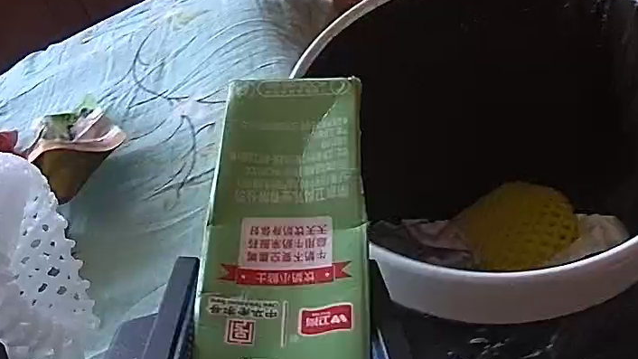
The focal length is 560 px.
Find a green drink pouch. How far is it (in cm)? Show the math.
Position in the image: (282, 316)
Opposite edges: (201, 274), (367, 274)
Span in the image = 367 - 201 = 166 px
True span ≈ 3.2 cm
Distance from the camera = focal length · true span / span in the image = 560 · 3.2 / 166 = 10.8 cm
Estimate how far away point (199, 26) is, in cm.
41.9
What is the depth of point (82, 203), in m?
0.327
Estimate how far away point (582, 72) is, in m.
0.290
